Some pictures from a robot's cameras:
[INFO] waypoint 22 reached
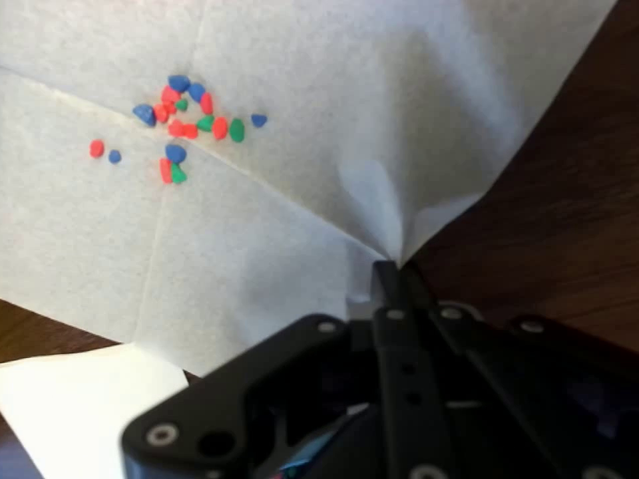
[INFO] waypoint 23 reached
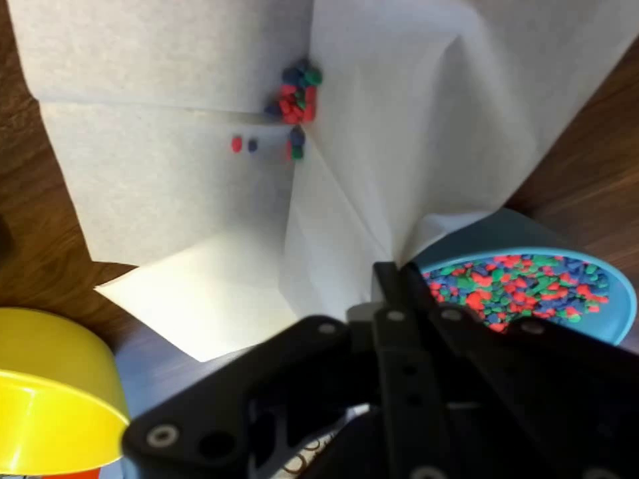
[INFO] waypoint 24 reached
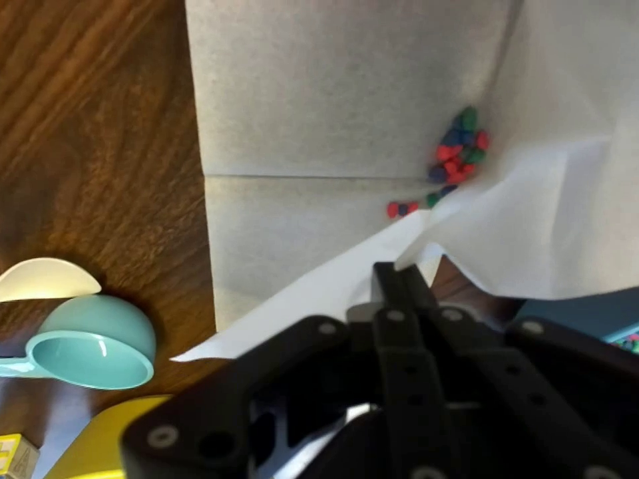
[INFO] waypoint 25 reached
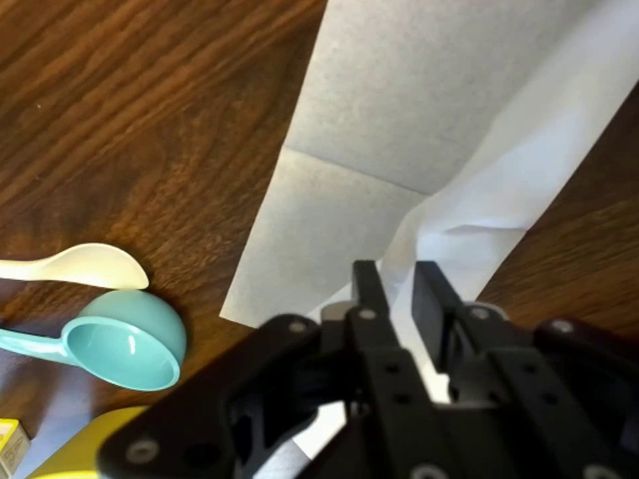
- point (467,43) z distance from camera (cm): 18.5
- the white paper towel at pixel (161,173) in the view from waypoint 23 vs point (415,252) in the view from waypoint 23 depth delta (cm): 9.7
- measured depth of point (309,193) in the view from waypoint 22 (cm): 20.0
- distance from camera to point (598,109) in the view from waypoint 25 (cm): 19.2
